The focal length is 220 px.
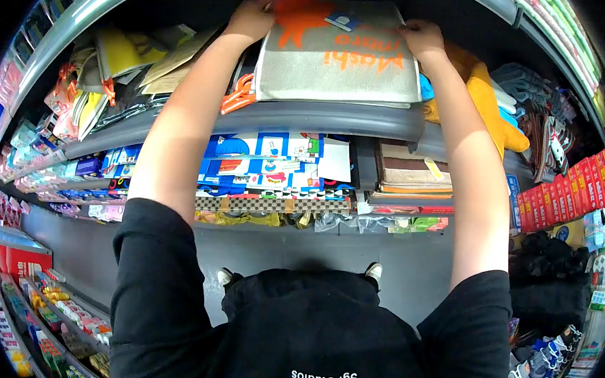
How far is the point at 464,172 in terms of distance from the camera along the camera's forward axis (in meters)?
0.210

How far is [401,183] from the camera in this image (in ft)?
1.934

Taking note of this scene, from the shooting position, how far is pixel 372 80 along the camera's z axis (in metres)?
0.296

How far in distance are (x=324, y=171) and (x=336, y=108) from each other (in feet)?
0.571

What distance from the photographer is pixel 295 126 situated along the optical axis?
17.49 inches

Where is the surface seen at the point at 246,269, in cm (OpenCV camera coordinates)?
(-35.5, 50.5, 128.7)

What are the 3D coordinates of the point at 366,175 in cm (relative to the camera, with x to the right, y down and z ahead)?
(24.3, -5.3, 81.2)

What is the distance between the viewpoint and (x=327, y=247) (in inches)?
47.65

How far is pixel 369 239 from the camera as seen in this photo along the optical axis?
120.1 centimetres

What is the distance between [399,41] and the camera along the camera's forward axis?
281mm

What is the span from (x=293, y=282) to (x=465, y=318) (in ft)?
1.152

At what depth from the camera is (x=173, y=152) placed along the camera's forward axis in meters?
0.189

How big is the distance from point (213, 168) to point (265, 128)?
19.1cm

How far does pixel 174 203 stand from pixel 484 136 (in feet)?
1.174

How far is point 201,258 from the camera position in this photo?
1.247 metres

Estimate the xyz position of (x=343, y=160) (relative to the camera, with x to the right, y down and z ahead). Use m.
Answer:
(0.102, -0.073, 0.540)

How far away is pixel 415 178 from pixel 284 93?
0.478 m
